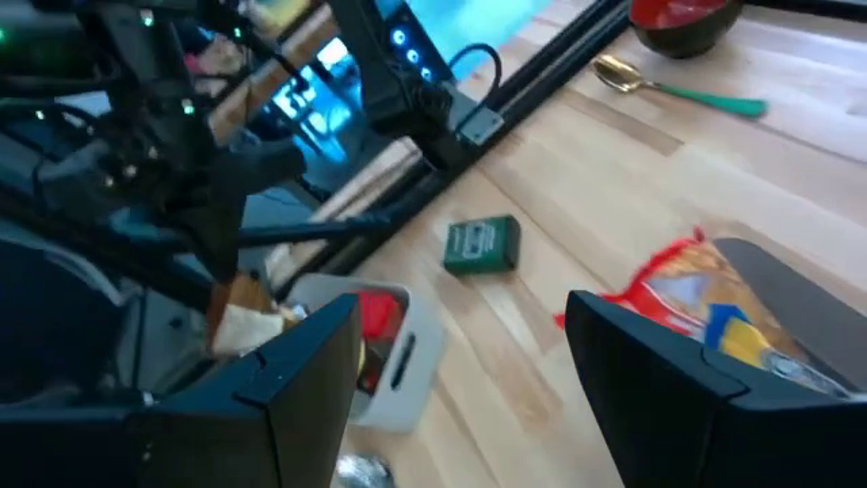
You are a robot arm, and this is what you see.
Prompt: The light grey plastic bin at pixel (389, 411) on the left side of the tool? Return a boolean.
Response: True

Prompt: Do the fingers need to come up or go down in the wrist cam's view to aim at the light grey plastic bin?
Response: down

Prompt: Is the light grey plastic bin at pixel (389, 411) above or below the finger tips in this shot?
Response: Below

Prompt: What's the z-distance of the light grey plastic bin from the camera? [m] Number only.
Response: 0.418

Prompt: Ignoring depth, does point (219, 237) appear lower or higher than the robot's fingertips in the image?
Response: Higher

